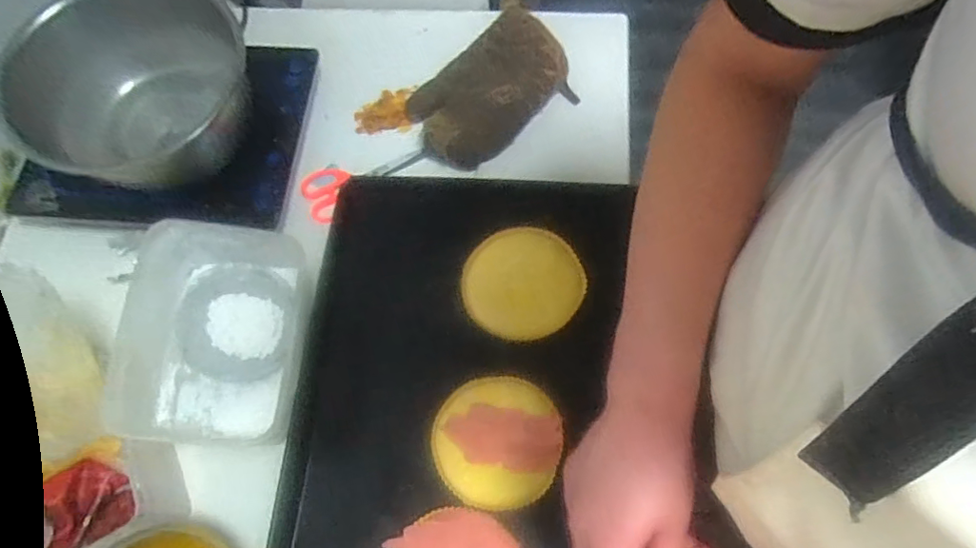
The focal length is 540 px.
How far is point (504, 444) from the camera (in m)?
0.60
